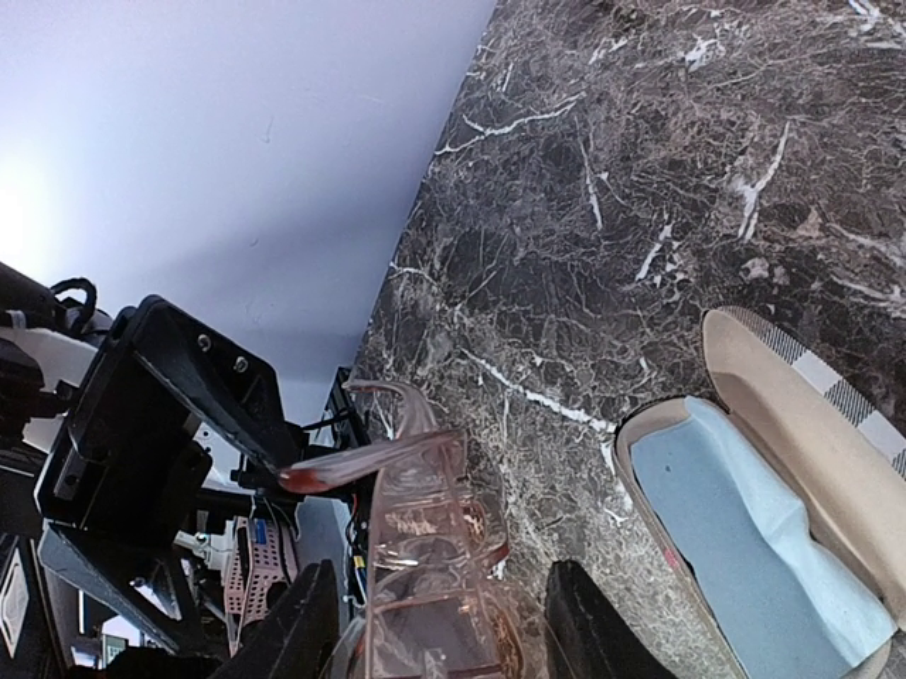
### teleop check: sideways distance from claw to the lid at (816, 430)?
Just about 13.2 centimetres right.

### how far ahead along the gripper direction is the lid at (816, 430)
The lid at (816, 430) is 4.5 centimetres ahead.

